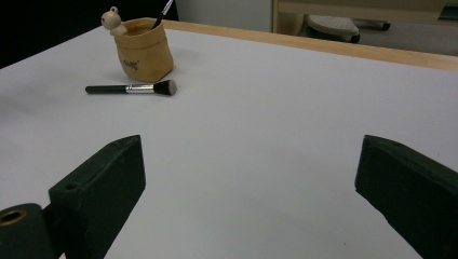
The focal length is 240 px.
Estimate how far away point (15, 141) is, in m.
0.30
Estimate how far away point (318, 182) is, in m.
0.22
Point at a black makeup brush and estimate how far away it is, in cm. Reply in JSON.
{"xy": [130, 89], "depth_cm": 35.2}
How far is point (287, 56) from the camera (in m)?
0.40
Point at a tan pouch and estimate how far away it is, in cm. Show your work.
Location: (146, 51)
Endpoints: (119, 56), (166, 45)
Span in pixels = sqrt((166 - 119)^2 + (56 - 45)^2) = 48 px
Physical span ≈ 7.4 cm
Depth = focal length * physical span / span in pixels = 240 * 7.4 / 48 = 37.0 cm
